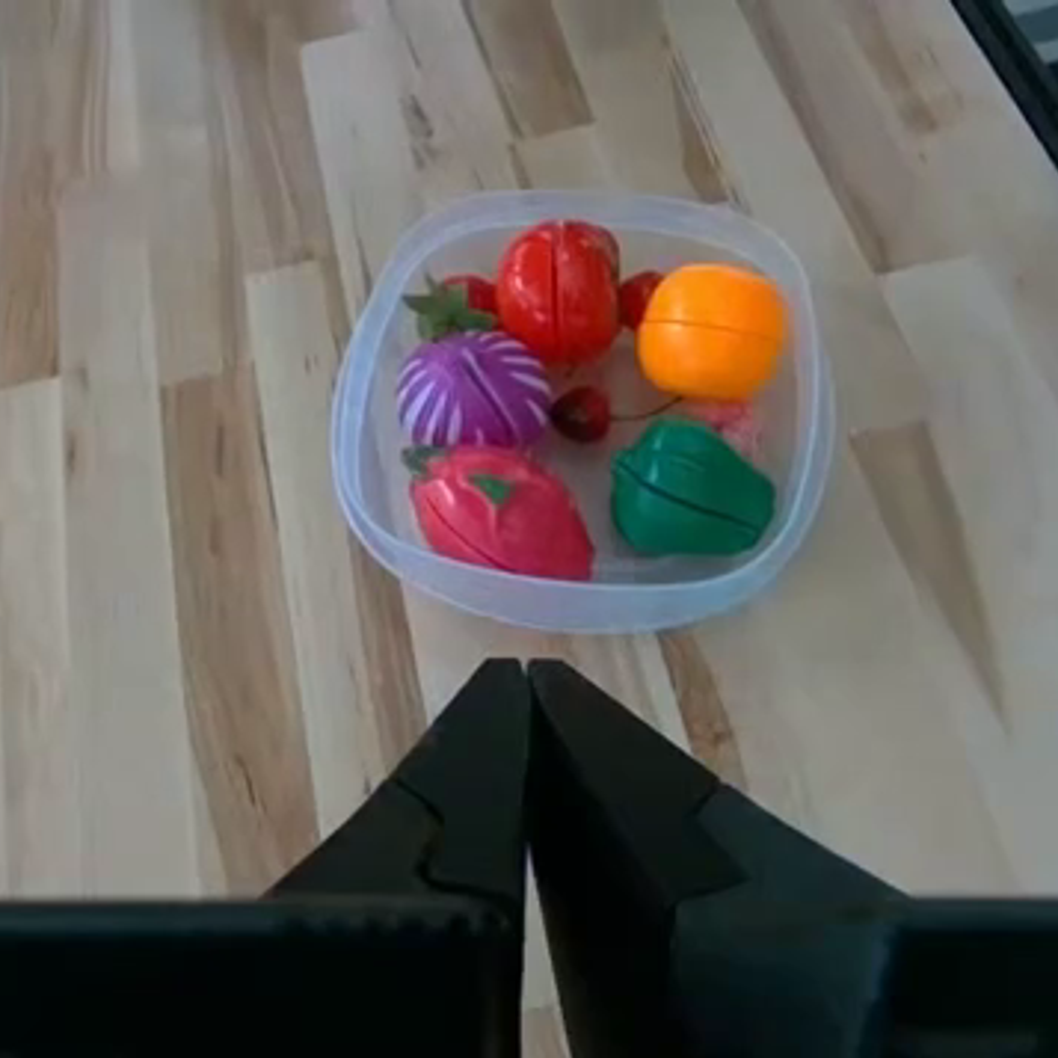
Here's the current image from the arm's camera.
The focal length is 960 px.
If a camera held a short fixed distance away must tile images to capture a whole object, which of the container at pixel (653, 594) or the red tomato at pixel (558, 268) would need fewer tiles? the red tomato
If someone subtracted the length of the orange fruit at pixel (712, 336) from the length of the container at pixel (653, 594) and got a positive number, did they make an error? no
